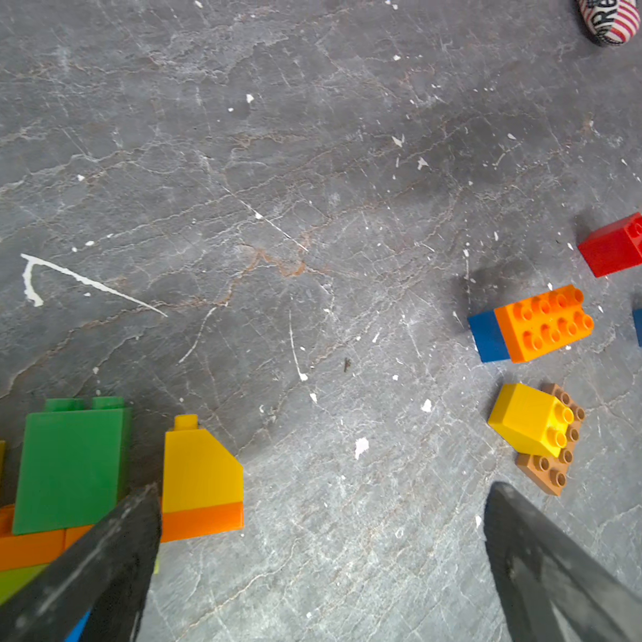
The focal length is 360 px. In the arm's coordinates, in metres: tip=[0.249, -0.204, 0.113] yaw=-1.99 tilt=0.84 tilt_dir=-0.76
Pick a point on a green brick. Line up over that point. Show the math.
Green brick: at (70, 466)
Going straight down, the gripper lands at: (254, 471)
Error right in the image ≈ -0.073 m
Error up in the image ≈ 0.007 m
Image right, in the arm's axes = (cos(yaw), sin(yaw)) = (cos(-1.99), sin(-1.99)) = (-0.407, -0.913)
Image up, in the arm's axes = (-sin(yaw), cos(yaw)) = (0.913, -0.407)
Move = error right × image right + error up × image up = -0.073 × (-0.407, -0.913) + 0.007 × (0.913, -0.407) = (0.036, 0.064) m
New position = tip + move = (0.249, -0.204) + (0.036, 0.064) = (0.285, -0.140) m
Distance to move = √(0.036² + 0.064²) = 0.073 m
Lined up before moving (within 0.02 m)? 0.073 ≥ 0.02, so no
